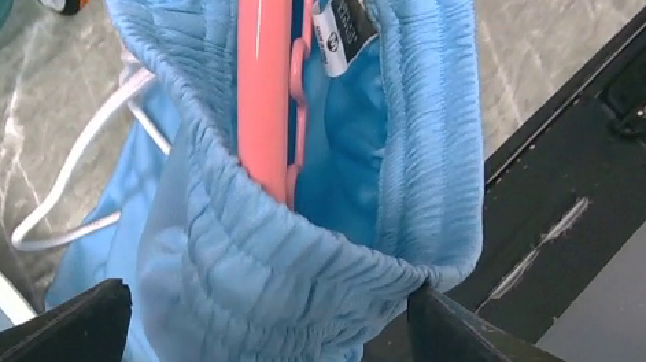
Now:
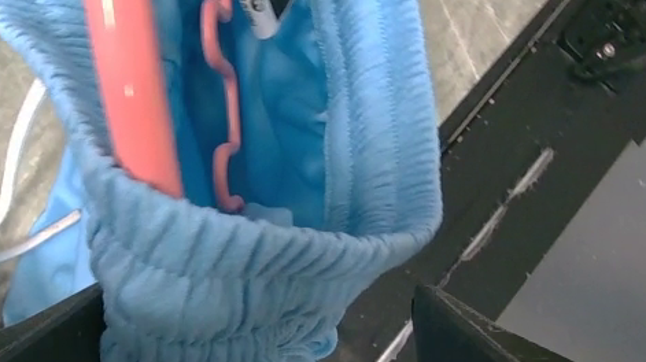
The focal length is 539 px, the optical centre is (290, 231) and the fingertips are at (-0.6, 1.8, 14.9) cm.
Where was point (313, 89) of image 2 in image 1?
[372, 127]
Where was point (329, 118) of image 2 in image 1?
[386, 154]
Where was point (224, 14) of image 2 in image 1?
[306, 51]
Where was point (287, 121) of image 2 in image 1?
[345, 152]
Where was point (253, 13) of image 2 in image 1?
[327, 52]
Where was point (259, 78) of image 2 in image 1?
[324, 111]
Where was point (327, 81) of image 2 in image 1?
[387, 122]
